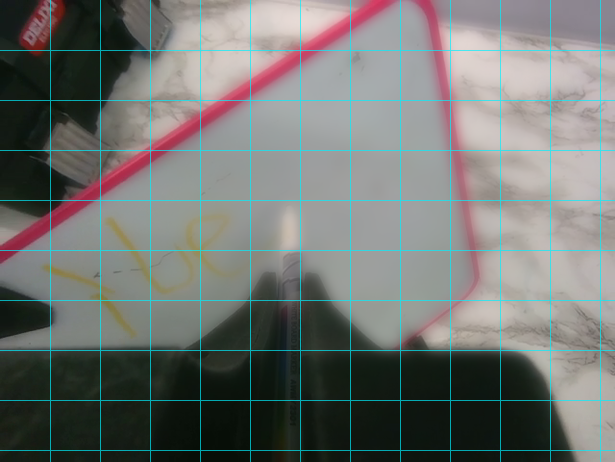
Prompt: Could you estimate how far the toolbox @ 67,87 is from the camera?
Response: 17.5 in

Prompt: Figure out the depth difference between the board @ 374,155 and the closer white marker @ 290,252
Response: 3.4 in

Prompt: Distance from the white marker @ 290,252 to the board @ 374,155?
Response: 4.6 in

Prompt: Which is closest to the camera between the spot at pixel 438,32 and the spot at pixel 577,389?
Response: The spot at pixel 438,32

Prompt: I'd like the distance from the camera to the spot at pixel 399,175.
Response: 10.3 in

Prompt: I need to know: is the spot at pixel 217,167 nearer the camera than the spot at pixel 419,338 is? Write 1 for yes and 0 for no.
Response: 1

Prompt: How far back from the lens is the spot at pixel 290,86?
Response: 7.7 in

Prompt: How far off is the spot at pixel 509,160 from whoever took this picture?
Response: 17.7 in

